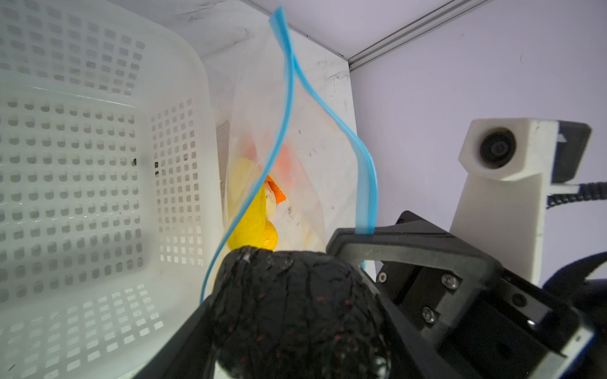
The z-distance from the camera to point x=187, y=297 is 21.5 centimeters.
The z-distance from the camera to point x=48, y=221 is 20.2 centimeters.
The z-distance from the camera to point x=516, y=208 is 11.9 centimeters.
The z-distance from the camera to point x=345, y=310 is 7.2 centimeters.
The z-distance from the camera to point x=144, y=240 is 25.8 centimeters.
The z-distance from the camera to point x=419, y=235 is 12.6 centimeters.
